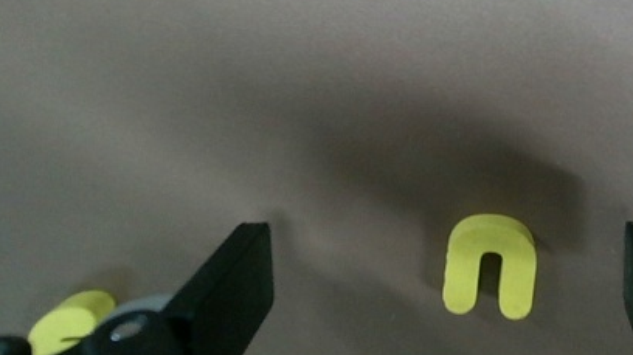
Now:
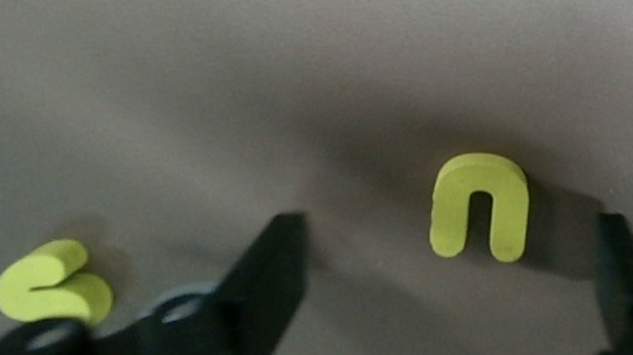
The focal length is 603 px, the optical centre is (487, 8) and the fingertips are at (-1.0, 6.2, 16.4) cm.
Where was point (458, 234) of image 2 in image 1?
[469, 293]
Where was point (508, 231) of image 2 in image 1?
[516, 291]
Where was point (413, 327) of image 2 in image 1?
out of view
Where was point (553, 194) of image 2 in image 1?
[558, 254]
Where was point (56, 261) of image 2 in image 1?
[87, 312]
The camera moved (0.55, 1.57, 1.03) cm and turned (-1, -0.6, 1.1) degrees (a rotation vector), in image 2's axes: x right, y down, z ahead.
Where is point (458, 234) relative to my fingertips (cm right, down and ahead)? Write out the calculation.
In image 1: (469, 293)
Lens distortion: small
Without the rotation = (469, 293) rotated by (1, 0.6, -1.1) degrees = (481, 280)
Parallax in y = 280 − 234 = 46 px
Pixels from centre = 280 − 8 = 272 px
Depth = (focal length × move down − pixels from centre × move ahead) / parallax = (603 × 1.57 − 272 × 1.03) / 46 = (946.71 − 280.16) / 46 = 666.55 / 46 = 14.5 cm
Right of the camera = (x − centre x) × depth / focal length = (458 − 487) × 14.5 / 603 = -0.7 cm
Down from the camera = (y − centre y) × depth / focal length = (234 − 8) × 14.5 / 603 = 5.4 cm
Offset = (right, down, depth) − fingertips = (-0.7, 5.4, 14.5) − (-1.0, 6.2, 16.4) = (0.3, -0.8, -1.9) cm
Between the fingers? yes
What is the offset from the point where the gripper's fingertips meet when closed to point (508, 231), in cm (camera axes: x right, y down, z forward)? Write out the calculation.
In image 1: (516, 291)
Lens distortion: small
Without the rotation = (516, 291) rotated by (1, 0.6, -1.1) degrees = (527, 278)
Parallax in y = 278 − 231 = 47 px
Pixels from centre = 278 − 8 = 270 px
Depth = (focal length × move down − pixels from centre × move ahead) / parallax = (603 × 1.57 − 270 × 1.03) / 47 = (946.71 − 278.1) / 47 = 668.61 / 47 = 14.2 cm
Right of the camera = (x − centre x) × depth / focal length = (508 − 487) × 14.2 / 603 = 0.5 cm
Down from the camera = (y − centre y) × depth / focal length = (231 − 8) × 14.2 / 603 = 5.3 cm
Offset = (right, down, depth) − fingertips = (0.5, 5.3, 14.2) − (-1.0, 6.2, 16.4) = (1.5, -0.9, -2.2) cm
Between the fingers? maybe
